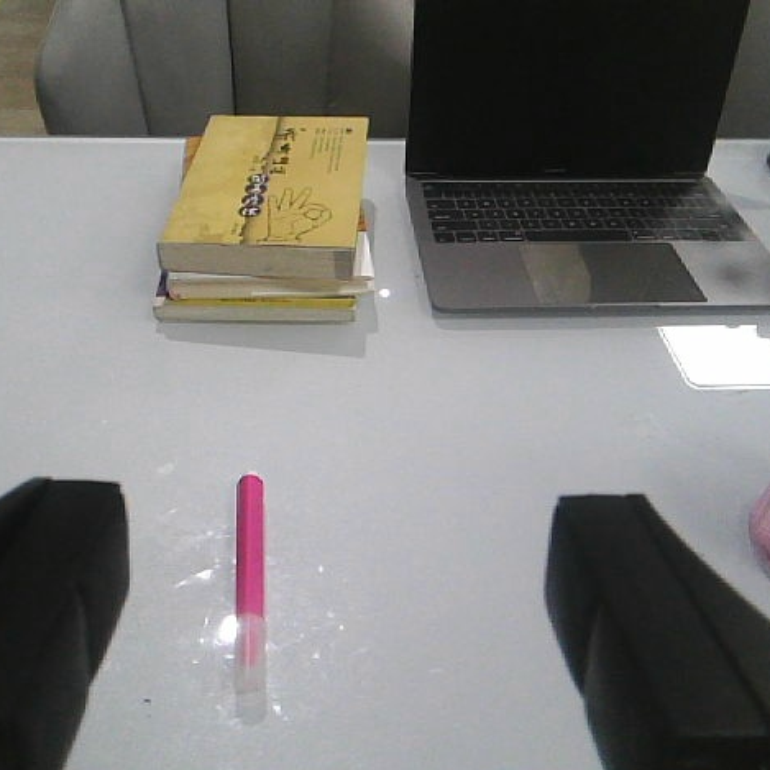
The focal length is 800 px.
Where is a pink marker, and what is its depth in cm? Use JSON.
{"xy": [252, 639], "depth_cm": 42.3}
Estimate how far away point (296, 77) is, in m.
1.084
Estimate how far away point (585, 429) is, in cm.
54.8
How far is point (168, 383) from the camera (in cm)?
56.7
